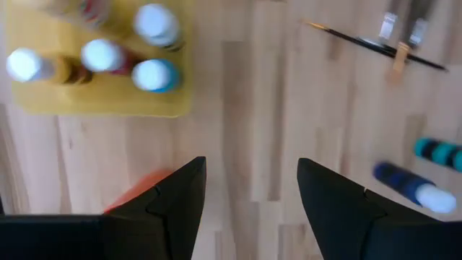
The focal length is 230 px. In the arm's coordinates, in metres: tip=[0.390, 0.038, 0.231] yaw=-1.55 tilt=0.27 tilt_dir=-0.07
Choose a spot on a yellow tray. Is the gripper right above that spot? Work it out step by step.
Yellow tray: at (37, 32)
Spot straight below the gripper: (236, 133)
Error right in the image ≈ -0.251 m
Error up in the image ≈ 0.132 m
Image right, in the arm's axes = (cos(yaw), sin(yaw)) = (cos(-1.55), sin(-1.55)) = (0.021, -1.000)
Image up, in the arm's axes = (-sin(yaw), cos(yaw)) = (1.000, 0.021)
Move = error right · image right + error up · image up = -0.251 · (0.021, -1.000) + 0.132 · (1.000, 0.021) = (0.127, 0.254) m
New position = tip + move = (0.390, 0.038) + (0.127, 0.254) = (0.517, 0.292) m
Length of the move = √(0.127² + 0.254²) = 0.284 m
Lined up (within 0.02 m)? 0.284 ≥ 0.02, so no
